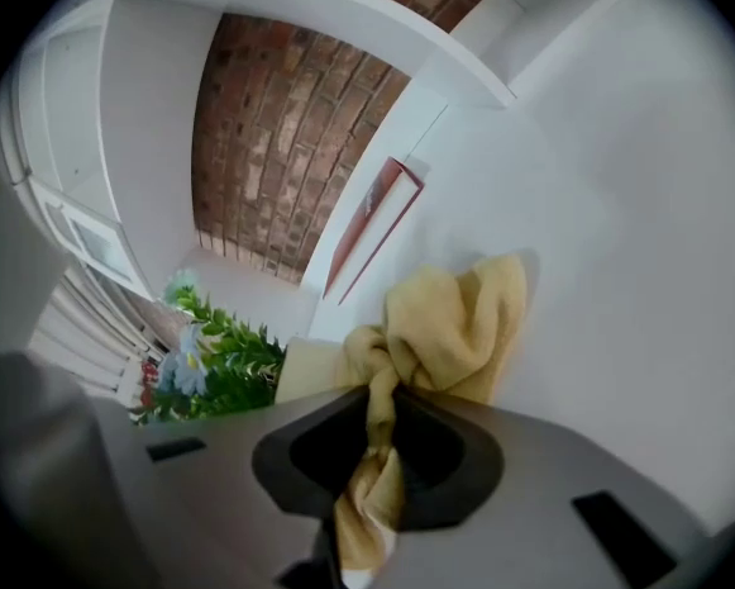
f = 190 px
Prompt: Find the real distance, not the image one, between the surface at (402, 376) and the yellow cloth at (457, 331). Give it in centimetres.
Response: About 3.9 centimeters

Prompt: Checking: how far is the surface at (389, 199) from my camera right now? Give it in centimetres.
Response: About 22.9 centimeters

Prompt: From the camera, how far is the surface at (406, 398)? Give it in centimetres.
Response: About 8.6 centimeters

Prompt: What depth would a depth sensor at the camera report for the yellow cloth at (457, 331)? Give it in centimetres.
Response: About 9.6 centimeters

Prompt: Tell me the distance from the camera to the surface at (402, 376). Give it in centimetres.
Response: About 10.2 centimeters

Prompt: Which of these is closer to the viewer: the surface at (292, 224) or the surface at (521, 394)?
Response: The surface at (521, 394)

Prompt: does the surface at (521, 278) sit further than 4.3 centimeters away from the lens
Reply YES or NO.
Response: YES

Prompt: What is the direct line distance between the surface at (435, 392) and the surface at (406, 398)? Give it in centimetres.
Response: About 2.1 centimeters

